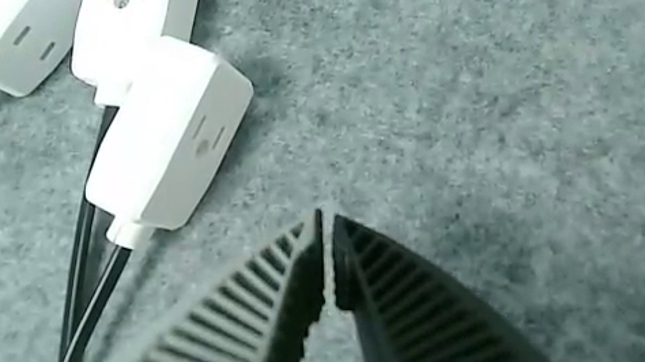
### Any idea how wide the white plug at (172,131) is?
1.2 inches

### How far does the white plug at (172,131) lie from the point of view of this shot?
6.3 inches

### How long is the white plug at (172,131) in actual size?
2.2 inches

